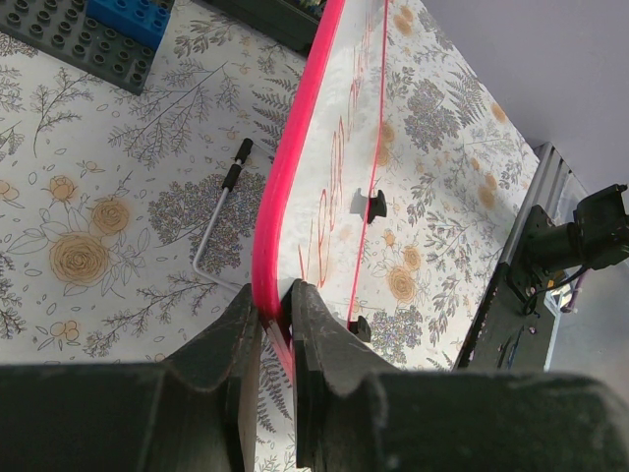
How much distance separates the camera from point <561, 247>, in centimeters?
The depth is 60.9 cm.
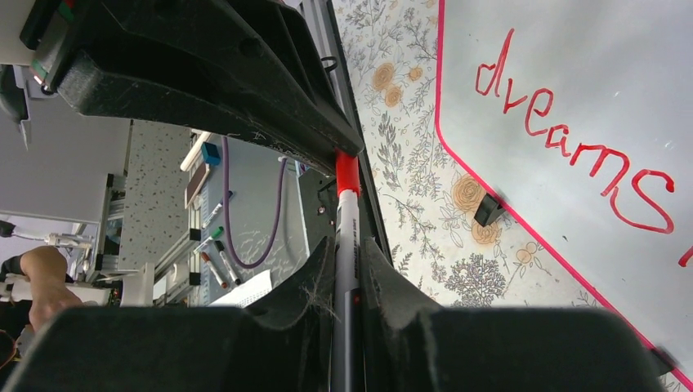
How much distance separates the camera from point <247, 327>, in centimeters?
The depth is 3.7 cm.
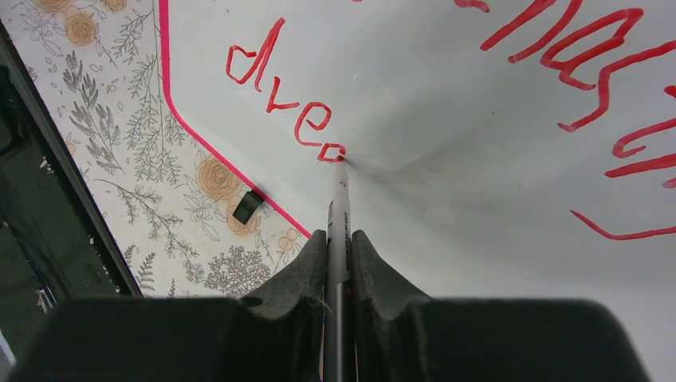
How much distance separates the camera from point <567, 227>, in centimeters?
The depth is 14.0 cm.
